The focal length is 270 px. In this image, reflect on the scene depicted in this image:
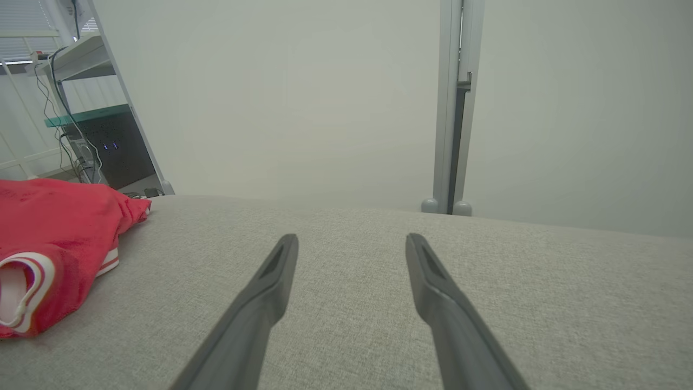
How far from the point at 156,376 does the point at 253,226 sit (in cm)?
18.9

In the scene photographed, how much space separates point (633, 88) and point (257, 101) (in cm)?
74.3

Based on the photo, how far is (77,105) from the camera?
181.7cm

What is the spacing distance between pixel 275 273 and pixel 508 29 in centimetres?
56.1

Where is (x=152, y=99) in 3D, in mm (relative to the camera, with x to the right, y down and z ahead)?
(-606, -373, 829)

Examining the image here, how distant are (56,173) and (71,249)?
2.798m

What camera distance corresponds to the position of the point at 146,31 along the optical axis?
720mm

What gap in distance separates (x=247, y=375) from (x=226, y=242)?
0.831 feet

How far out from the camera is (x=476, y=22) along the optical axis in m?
0.445

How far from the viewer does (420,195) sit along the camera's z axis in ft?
2.052

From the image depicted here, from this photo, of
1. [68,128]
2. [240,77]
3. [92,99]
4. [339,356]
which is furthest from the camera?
[92,99]

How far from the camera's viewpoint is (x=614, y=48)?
38.2 cm

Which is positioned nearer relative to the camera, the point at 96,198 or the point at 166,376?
the point at 166,376

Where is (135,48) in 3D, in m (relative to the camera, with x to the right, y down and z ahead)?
(-0.618, -0.500, 0.764)

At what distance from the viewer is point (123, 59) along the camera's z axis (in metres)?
0.802

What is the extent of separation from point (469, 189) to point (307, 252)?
0.450m

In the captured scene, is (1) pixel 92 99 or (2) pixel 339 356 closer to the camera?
(2) pixel 339 356

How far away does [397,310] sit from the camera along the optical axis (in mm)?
180

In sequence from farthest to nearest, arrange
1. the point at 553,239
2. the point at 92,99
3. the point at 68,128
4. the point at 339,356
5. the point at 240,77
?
the point at 92,99
the point at 68,128
the point at 240,77
the point at 553,239
the point at 339,356

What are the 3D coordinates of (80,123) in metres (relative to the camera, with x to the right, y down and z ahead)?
(-1.545, -0.554, 1.509)

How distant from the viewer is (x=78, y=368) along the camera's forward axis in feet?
0.545

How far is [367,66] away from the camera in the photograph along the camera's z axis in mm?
547

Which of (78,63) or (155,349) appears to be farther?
(78,63)
